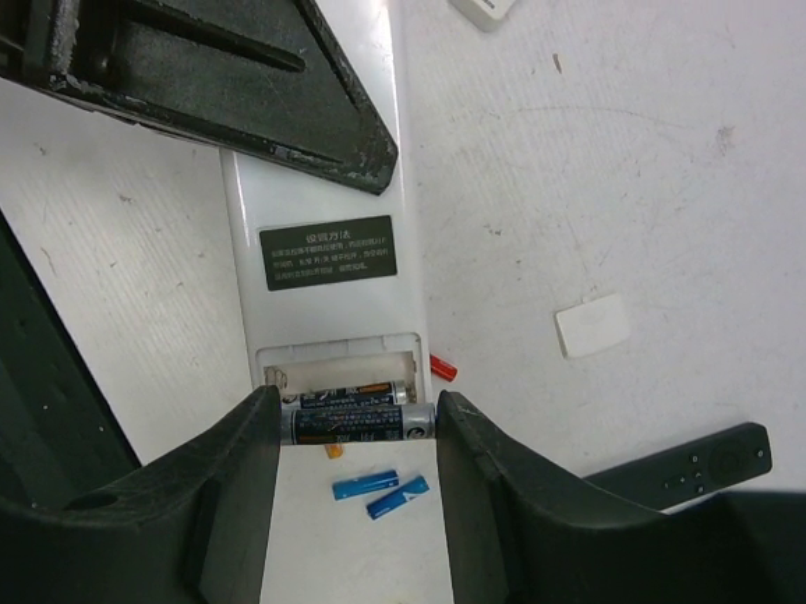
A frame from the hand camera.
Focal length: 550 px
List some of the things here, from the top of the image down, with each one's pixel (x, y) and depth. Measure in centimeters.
- white square piece: [590, 328]; 36.7 cm
- red plastic piece: [441, 368]; 35.1 cm
- black remote control: [714, 462]; 38.2 cm
- blue plastic piece: [388, 479]; 35.7 cm
- blue plastic piece: [416, 487]; 35.9 cm

